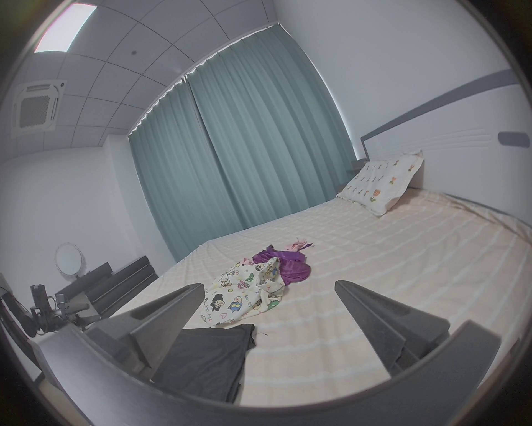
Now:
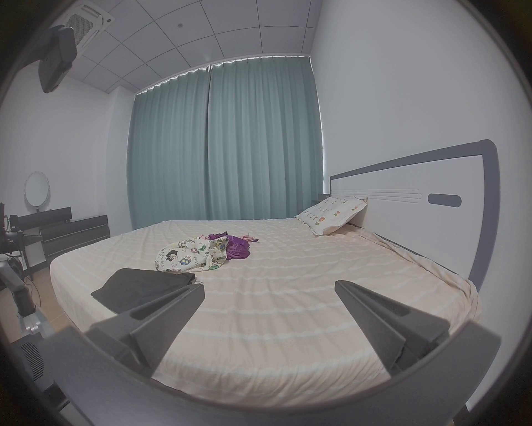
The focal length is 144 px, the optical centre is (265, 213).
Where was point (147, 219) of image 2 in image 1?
[185, 246]
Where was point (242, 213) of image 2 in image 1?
[276, 210]
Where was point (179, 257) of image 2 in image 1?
[227, 302]
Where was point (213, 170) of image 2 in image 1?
[232, 177]
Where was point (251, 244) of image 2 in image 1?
[305, 252]
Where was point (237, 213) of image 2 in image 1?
[271, 212]
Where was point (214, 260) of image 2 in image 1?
[270, 295]
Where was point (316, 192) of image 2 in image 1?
[348, 161]
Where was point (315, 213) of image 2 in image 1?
[362, 186]
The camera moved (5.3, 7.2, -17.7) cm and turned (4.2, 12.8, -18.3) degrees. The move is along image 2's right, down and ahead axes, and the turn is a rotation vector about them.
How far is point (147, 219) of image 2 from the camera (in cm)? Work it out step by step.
Same point in image 1: (185, 246)
Lens distortion: too large to triangulate
Depth ≈ 199.9 cm
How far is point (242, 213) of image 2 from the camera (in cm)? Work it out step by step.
Same point in image 1: (276, 210)
Lens distortion: small
Corrected for the turn = (276, 210) rotated by (-4.2, -12.8, 18.3) degrees = (243, 219)
Disparity in y = 219 - 213 = 6 px, too small to triangulate
Depth ≈ 192.7 cm
